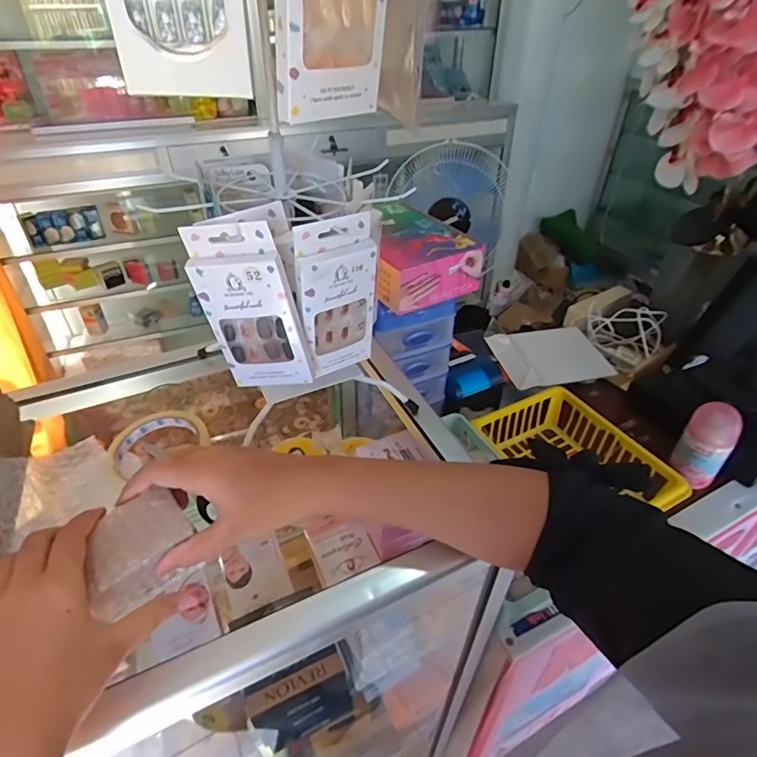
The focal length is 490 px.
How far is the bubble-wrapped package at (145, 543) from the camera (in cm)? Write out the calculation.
Opposite edges: (87, 590), (195, 530)
True span: about 9.3 cm
Apparent span = sqrt((195 - 87)^2 + (590 - 530)^2) = 124 px
Depth = focal length * true span / apparent span = 490 * 9.3 / 124 = 36.8 cm
